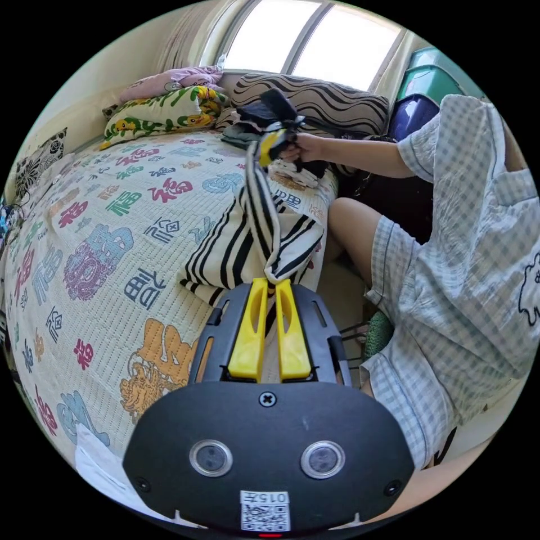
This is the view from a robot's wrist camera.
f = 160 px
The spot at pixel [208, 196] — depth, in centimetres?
Around 34.1 cm
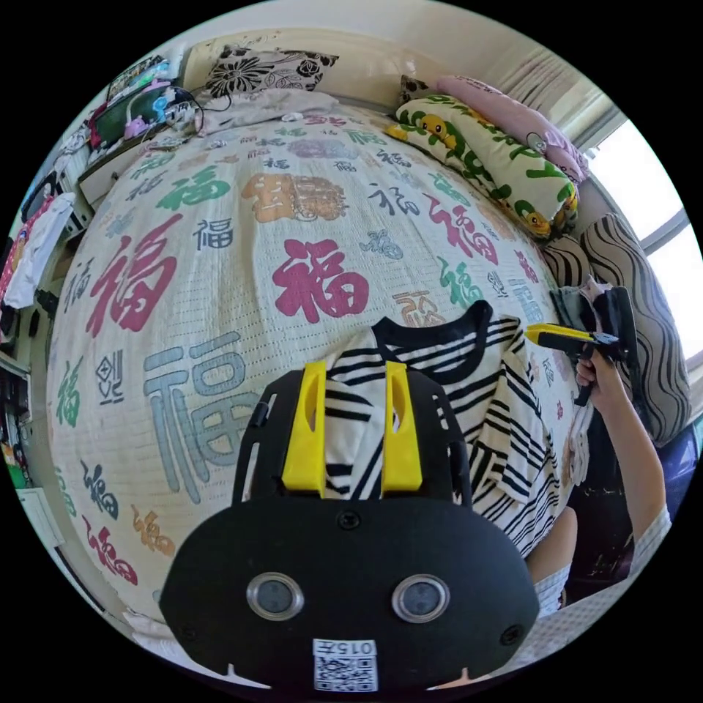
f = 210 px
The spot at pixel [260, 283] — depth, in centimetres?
Around 21.1 cm
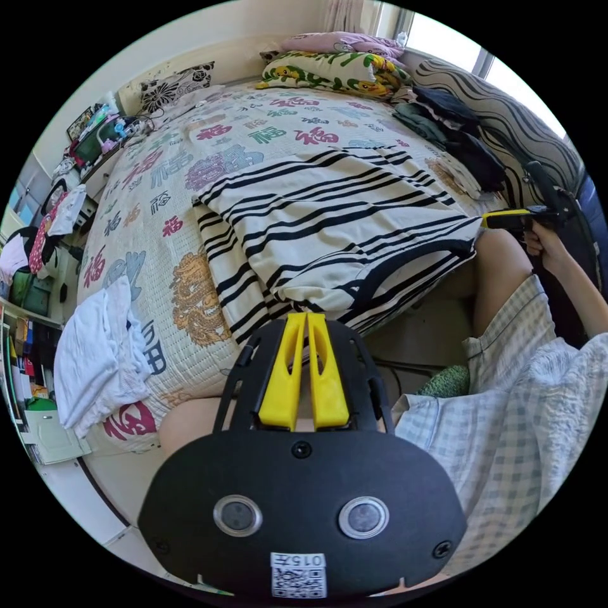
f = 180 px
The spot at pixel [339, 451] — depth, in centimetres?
Around 4.5 cm
